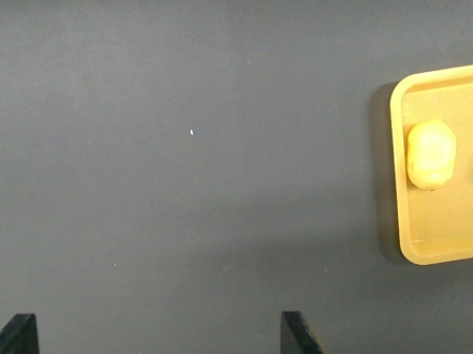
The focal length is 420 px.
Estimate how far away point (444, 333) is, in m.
0.626
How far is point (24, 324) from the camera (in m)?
0.140
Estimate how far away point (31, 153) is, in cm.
57.4
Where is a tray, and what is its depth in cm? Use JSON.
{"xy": [470, 218], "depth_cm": 59.2}
